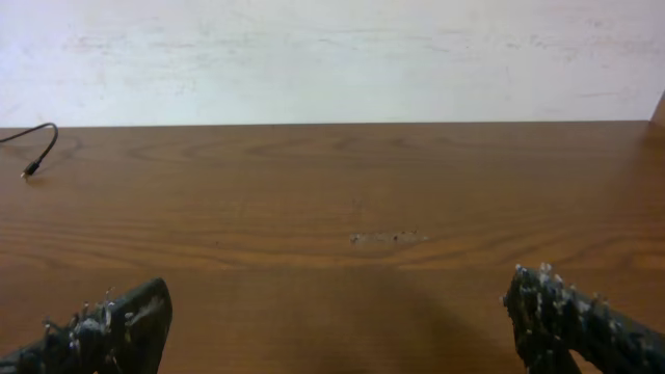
Q: Could you estimate how much farther point (243,67) is from the camera than point (20,243)?
A: 20.9 centimetres
Q: Estimate depth: point (135,241).
A: 35.4 centimetres
Q: Between point (118,317) and point (295,25), what's the distance?
A: 53.5 centimetres
